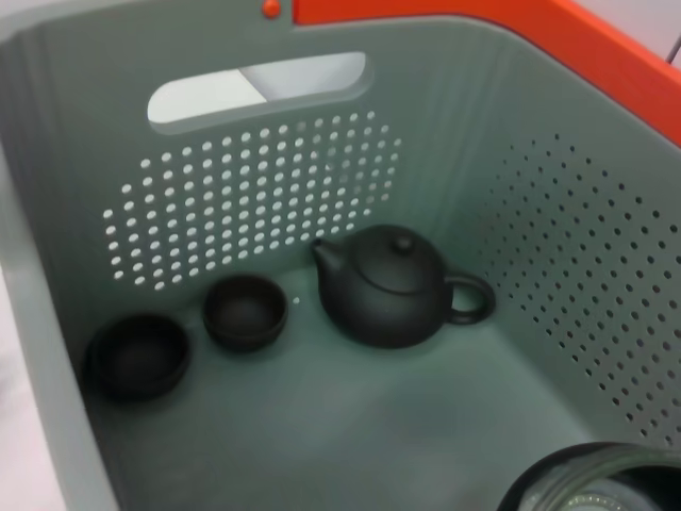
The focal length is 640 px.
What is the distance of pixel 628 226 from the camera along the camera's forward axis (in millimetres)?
300

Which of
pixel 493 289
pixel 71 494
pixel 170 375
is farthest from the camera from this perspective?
pixel 493 289

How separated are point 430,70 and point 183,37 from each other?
0.131 metres

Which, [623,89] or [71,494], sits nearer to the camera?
[71,494]

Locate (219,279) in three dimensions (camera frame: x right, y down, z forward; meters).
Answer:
(-0.073, 0.012, 0.368)

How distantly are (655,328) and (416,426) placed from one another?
0.130 m

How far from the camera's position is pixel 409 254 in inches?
14.18

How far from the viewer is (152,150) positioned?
286 mm

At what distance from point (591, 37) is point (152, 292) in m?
0.246

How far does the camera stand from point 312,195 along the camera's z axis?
1.181 ft

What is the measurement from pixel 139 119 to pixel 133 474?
6.54 inches

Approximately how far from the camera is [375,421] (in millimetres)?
347

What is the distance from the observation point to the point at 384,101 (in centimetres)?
33.4

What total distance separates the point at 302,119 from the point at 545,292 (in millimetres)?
163

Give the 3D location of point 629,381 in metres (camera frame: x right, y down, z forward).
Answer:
(0.144, 0.063, 0.332)

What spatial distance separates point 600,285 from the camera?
325mm

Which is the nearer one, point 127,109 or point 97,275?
point 127,109

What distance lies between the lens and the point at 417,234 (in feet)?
1.241

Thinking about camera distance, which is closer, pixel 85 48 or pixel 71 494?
pixel 71 494

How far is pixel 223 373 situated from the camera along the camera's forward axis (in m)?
0.352

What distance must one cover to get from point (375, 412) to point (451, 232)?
12.5 centimetres

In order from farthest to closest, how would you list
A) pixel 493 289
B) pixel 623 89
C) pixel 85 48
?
pixel 493 289 > pixel 623 89 > pixel 85 48

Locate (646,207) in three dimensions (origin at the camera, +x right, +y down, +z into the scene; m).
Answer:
(0.133, -0.023, 0.289)
